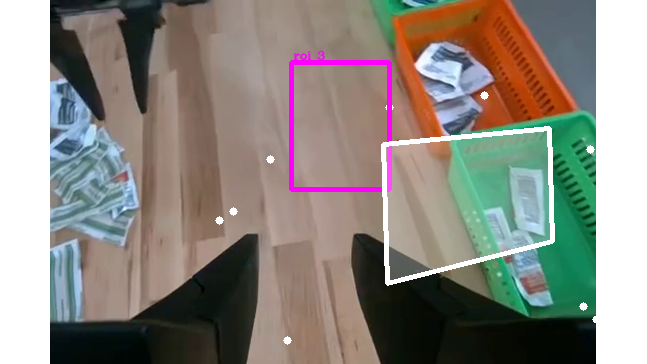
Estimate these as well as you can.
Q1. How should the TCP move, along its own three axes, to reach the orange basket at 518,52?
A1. 21.9 cm right, 6.5 cm up, 25.2 cm forward

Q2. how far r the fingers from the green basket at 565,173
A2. about 30.2 cm

